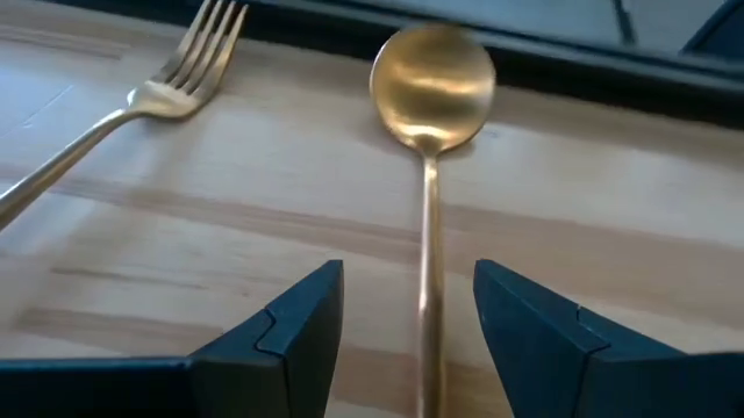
### Which side of the gold fork at (x=171, y=96) is the spoon at (x=433, y=79) on, left or right?
right

### Going sideways from the right border of the picture to the spoon at (x=433, y=79), would the path cross the gold fork at (x=171, y=96)'s horizontal position?
no

